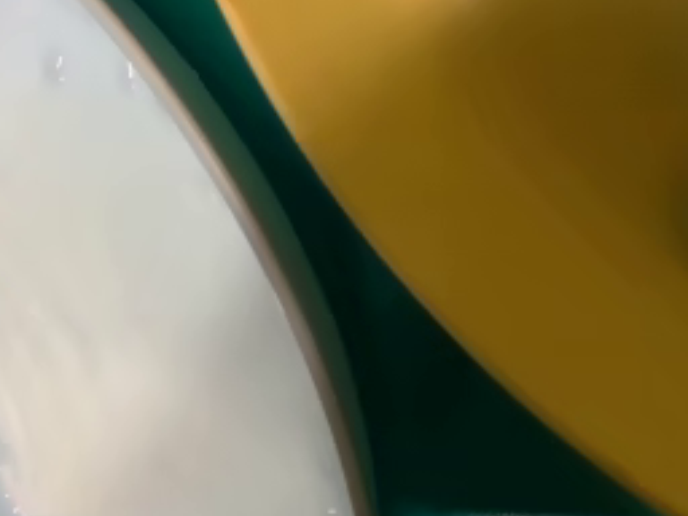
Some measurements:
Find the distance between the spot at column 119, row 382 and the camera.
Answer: 0.117 m from the camera.
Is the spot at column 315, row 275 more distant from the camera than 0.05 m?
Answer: Yes.
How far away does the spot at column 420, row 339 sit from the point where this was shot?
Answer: 0.101 m, roughly.
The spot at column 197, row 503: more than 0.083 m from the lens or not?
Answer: Yes.
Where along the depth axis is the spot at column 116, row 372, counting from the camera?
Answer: About 0.117 m.
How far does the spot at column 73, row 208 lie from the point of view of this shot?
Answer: Its depth is about 0.112 m.
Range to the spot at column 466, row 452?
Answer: It's about 0.104 m away.
